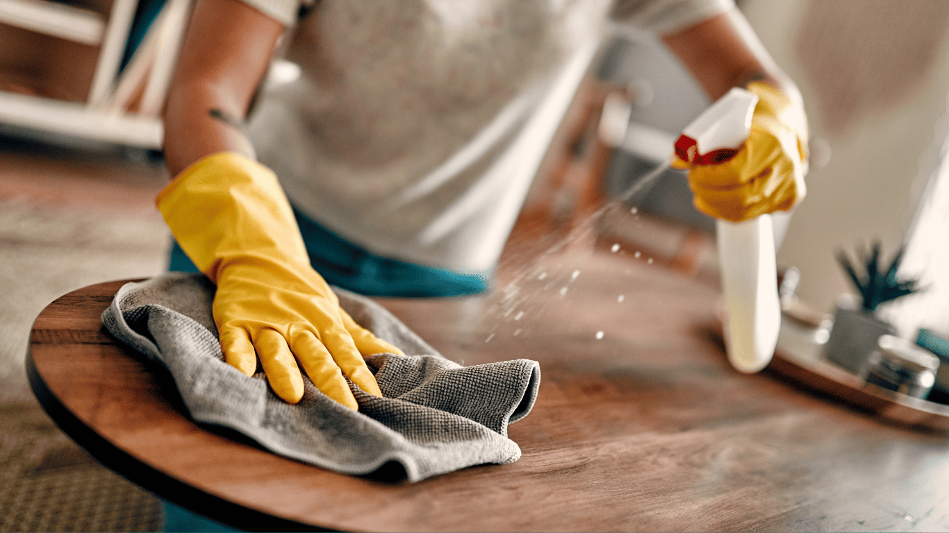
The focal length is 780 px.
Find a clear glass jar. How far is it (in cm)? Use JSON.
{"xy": [901, 367], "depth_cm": 95.4}
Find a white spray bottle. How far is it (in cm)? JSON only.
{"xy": [738, 239], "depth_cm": 75.2}
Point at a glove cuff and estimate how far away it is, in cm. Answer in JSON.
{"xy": [228, 212], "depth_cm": 62.7}
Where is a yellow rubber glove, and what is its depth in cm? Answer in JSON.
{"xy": [266, 280], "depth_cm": 60.5}
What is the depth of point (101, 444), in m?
0.424
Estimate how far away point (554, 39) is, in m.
0.873
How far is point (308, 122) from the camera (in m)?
0.860
